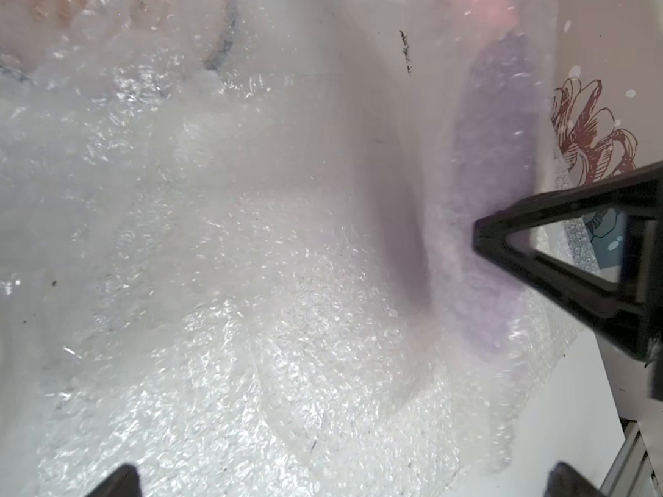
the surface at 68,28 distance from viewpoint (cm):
19.7
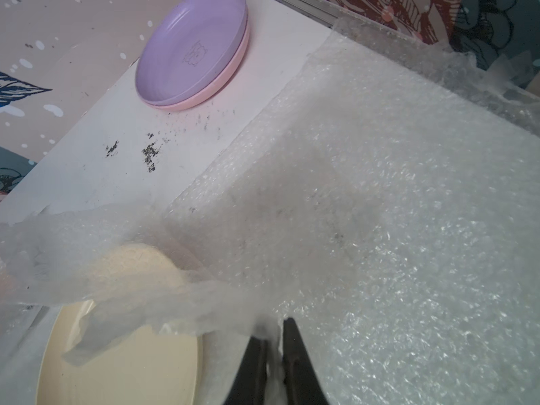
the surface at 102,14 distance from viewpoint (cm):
40.2
